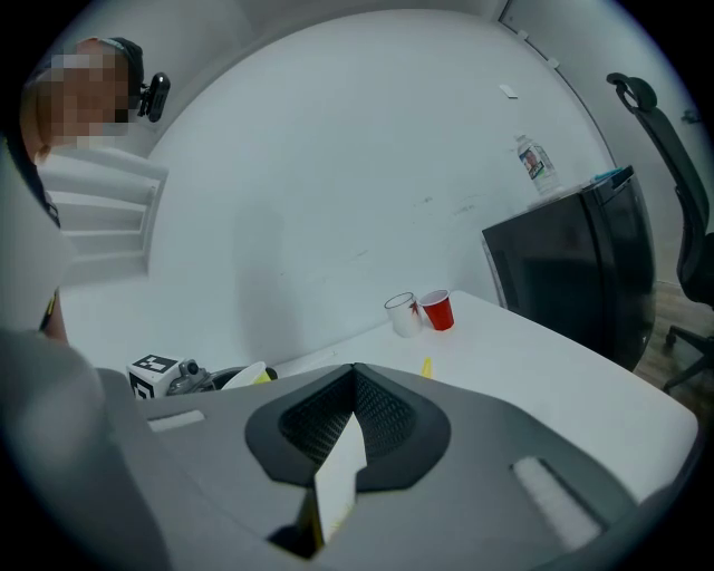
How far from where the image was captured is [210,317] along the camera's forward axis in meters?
0.626

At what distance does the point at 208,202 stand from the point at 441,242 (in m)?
0.961

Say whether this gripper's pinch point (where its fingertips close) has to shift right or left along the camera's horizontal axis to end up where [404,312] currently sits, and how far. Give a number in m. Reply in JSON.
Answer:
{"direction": "right", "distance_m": 0.116}

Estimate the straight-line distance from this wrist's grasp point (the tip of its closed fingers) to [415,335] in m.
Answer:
0.328

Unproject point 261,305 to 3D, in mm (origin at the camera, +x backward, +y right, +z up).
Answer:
(-592, -366, -88)

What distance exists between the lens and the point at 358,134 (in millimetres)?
476

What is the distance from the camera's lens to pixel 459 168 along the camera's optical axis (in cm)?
46.0

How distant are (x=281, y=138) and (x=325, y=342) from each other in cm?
80.3

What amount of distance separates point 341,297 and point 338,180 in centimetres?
39.5

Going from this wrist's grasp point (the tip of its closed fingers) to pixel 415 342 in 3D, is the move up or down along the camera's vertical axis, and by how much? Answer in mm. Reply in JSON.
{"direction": "down", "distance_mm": 88}

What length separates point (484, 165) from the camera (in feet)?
1.456

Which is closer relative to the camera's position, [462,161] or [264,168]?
[462,161]

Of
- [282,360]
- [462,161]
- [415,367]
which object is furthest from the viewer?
[282,360]

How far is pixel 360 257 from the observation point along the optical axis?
0.537m

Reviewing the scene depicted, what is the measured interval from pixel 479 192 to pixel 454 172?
11.0 centimetres

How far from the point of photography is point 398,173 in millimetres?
487

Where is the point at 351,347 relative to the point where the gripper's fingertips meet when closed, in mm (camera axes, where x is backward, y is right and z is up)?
(-380, -8, -144)

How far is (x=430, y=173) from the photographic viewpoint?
0.475 metres

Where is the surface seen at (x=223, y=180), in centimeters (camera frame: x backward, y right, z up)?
(-53.6, -56.7, 43.6)

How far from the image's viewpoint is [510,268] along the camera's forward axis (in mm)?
392

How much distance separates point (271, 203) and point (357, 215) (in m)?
0.318

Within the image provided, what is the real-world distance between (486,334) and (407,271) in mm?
309

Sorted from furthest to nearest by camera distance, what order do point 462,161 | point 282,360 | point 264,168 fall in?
1. point 282,360
2. point 264,168
3. point 462,161

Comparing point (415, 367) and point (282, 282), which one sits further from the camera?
point (282, 282)

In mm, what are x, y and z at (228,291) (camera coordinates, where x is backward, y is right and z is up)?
(-598, -535, -39)

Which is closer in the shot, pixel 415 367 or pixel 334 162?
pixel 415 367

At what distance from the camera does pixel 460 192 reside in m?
0.473
